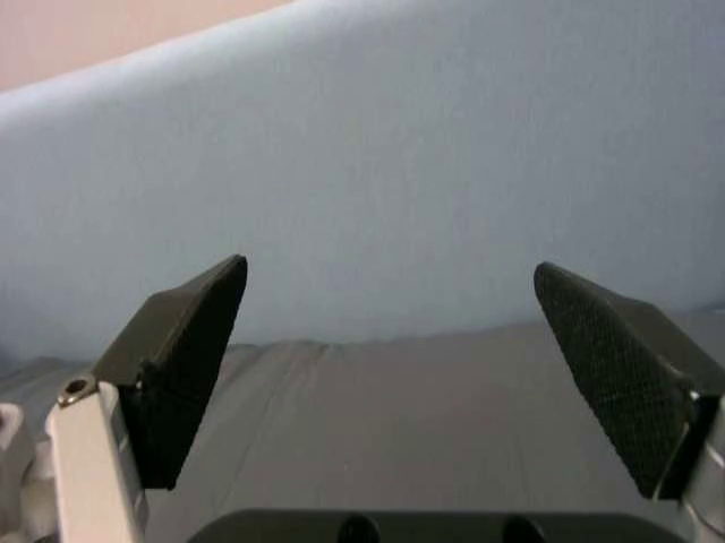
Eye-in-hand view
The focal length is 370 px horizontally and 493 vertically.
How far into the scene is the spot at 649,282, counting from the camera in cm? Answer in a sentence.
From the lens, the spot at 649,282 is about 47.0 centimeters away.
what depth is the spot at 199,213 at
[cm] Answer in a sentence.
From the lens, the spot at 199,213 is about 54.0 centimeters away.
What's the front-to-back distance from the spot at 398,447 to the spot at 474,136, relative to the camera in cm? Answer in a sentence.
The spot at 474,136 is farther from the camera than the spot at 398,447 by 7.2 centimeters.
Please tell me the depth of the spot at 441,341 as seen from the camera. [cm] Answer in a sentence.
Relative to the camera, the spot at 441,341 sits at a depth of 49.6 centimeters.
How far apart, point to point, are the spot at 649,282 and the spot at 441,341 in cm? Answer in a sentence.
Measured in 3D, the distance from the spot at 649,282 to the spot at 441,341 is 27.2 centimeters.
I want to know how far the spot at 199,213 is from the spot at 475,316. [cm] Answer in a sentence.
The 3D distance between the spot at 199,213 and the spot at 475,316 comes to 41.5 centimeters.
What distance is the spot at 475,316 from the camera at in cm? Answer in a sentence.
From the viewpoint of this photo, the spot at 475,316 is 52.8 centimeters away.
